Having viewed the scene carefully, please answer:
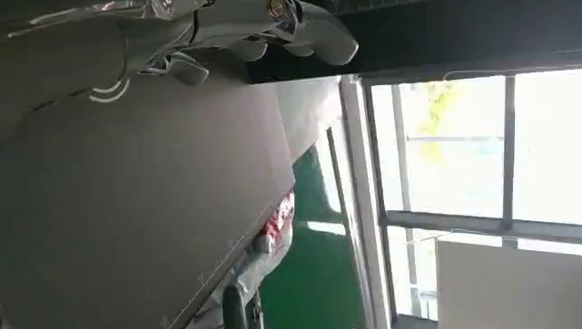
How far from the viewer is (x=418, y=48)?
0.320 meters

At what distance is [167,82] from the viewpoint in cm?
30.1

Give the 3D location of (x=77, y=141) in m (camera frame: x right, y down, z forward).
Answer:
(-0.128, -0.014, 0.223)

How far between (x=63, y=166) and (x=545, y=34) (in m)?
0.330

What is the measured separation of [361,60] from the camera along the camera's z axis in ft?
1.121

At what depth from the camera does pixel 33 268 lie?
19.5 cm

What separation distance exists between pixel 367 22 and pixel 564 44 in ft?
0.454

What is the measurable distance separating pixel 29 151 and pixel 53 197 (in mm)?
29

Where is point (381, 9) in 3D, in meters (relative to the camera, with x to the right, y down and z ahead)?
(0.073, -0.126, 0.316)

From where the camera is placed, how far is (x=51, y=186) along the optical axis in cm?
20.7

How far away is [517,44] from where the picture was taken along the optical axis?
29.2 cm

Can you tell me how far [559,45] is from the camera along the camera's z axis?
282mm

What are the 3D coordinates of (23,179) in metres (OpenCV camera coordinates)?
(-0.140, 0.008, 0.191)

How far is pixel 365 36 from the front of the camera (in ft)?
1.088

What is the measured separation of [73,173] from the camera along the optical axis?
22.0cm
